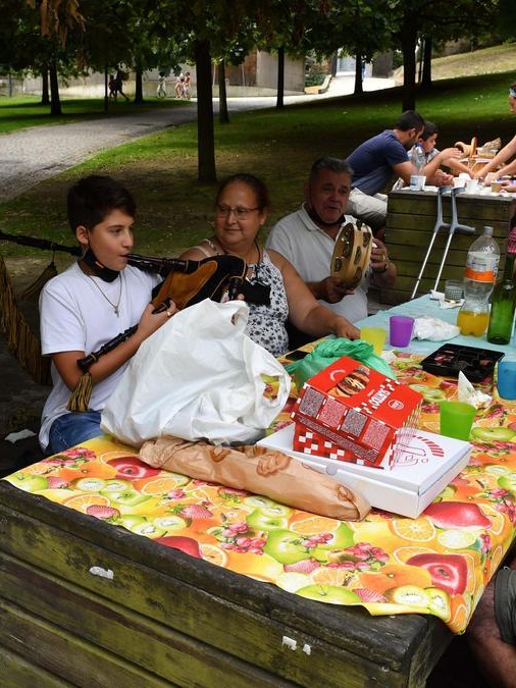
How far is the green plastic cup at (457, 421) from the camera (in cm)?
250.6
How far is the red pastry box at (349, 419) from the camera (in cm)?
215.2
